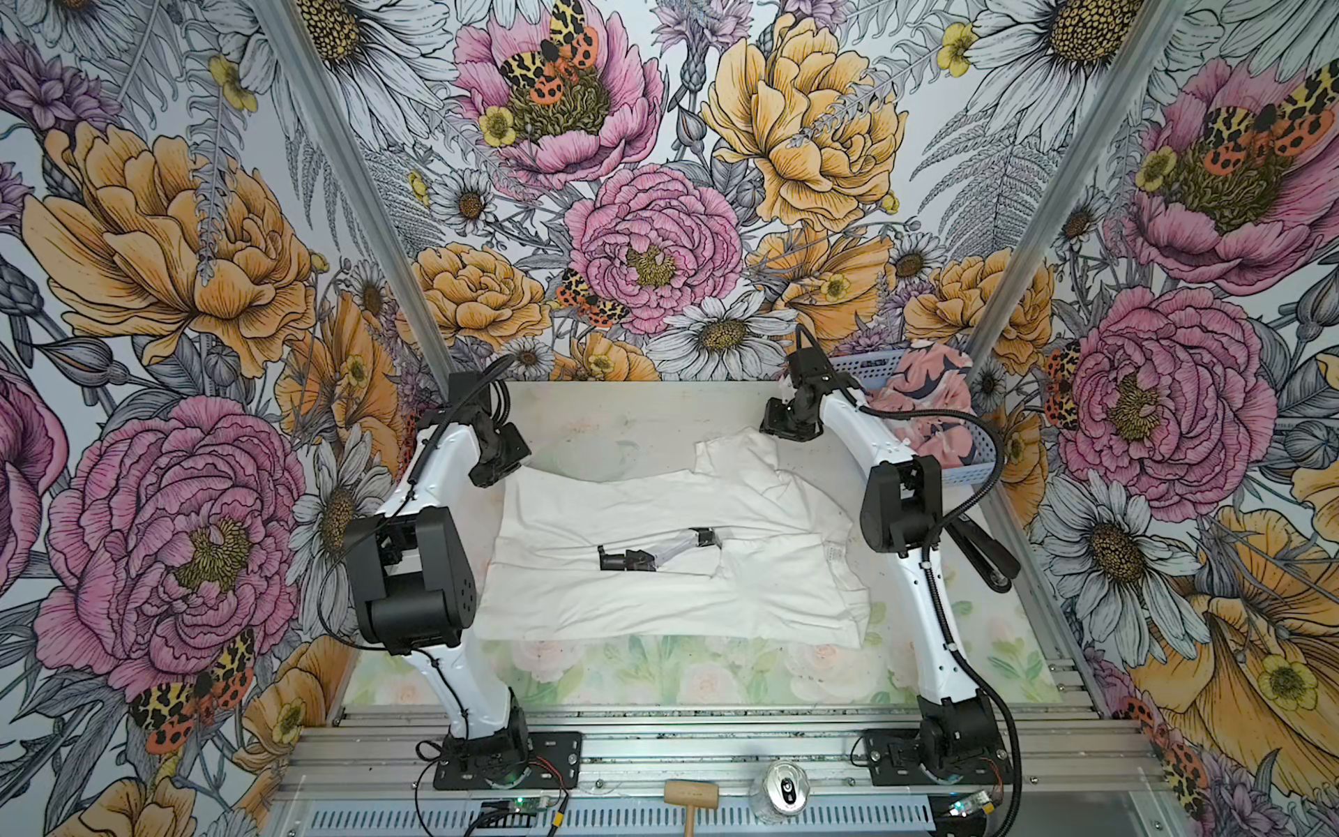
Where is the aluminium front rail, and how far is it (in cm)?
(357, 755), 78.1 cm
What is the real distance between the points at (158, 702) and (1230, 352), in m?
1.305
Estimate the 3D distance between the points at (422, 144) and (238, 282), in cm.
37.1
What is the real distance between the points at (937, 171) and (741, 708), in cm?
94.2
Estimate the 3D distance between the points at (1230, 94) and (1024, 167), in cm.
26.9
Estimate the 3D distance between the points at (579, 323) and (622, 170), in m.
0.342
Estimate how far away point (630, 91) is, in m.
0.817
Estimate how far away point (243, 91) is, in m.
0.677
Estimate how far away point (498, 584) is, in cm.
92.3
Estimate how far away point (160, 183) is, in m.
0.572
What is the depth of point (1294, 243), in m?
0.587
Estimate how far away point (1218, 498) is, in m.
0.673
